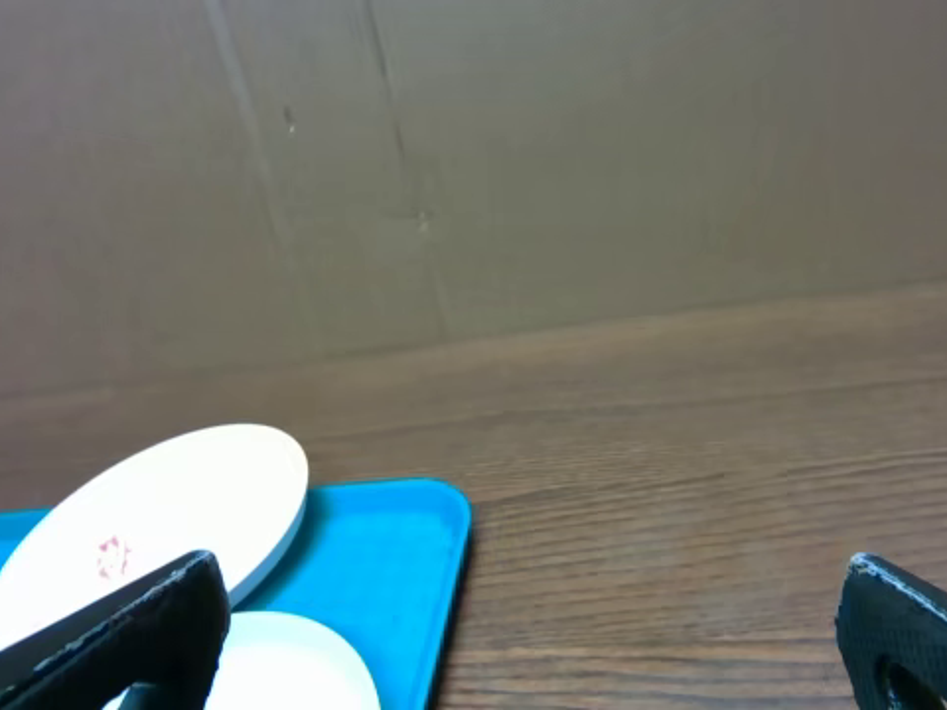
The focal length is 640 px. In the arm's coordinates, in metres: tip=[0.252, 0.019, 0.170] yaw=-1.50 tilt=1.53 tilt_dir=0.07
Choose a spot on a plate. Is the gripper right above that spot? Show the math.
Plate: pixel (208, 494)
Spot straight below the gripper: below the image
Offset right in the image ≈ -0.255 m
Offset up in the image ≈ 0.279 m
Image right, in the arm's axes = (cos(yaw), sin(yaw)) = (cos(-1.50), sin(-1.50)) = (0.071, -0.997)
Image up, in the arm's axes = (-sin(yaw), cos(yaw)) = (0.997, 0.071)
Move = offset right * image right + offset up * image up = -0.255 * (0.071, -0.997) + 0.279 * (0.997, 0.071) = (0.260, 0.274) m
Goal = tip + move = (0.252, 0.019) + (0.260, 0.274) = (0.512, 0.293) m
Length of the move = sqrt(0.260^2 + 0.274^2) = 0.378 m
Lined up (within 0.02 m)? 0.378 >= 0.02, so no
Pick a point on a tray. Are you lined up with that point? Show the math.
Tray: pixel (365, 574)
Spot straight below the gripper: below the image
Offset right in the image ≈ -0.127 m
Offset up in the image ≈ 0.199 m
Image right, in the arm's axes = (cos(yaw), sin(yaw)) = (cos(-1.50), sin(-1.50)) = (0.071, -0.997)
Image up, in the arm's axes = (-sin(yaw), cos(yaw)) = (0.997, 0.071)
Move = offset right * image right + offset up * image up = -0.127 * (0.071, -0.997) + 0.199 * (0.997, 0.071) = (0.189, 0.141) m
Goal = tip + move = (0.252, 0.019) + (0.189, 0.141) = (0.441, 0.160) m
Length of the move = sqrt(0.189^2 + 0.141^2) = 0.236 m
Lined up (within 0.02 m)? 0.236 >= 0.02, so no
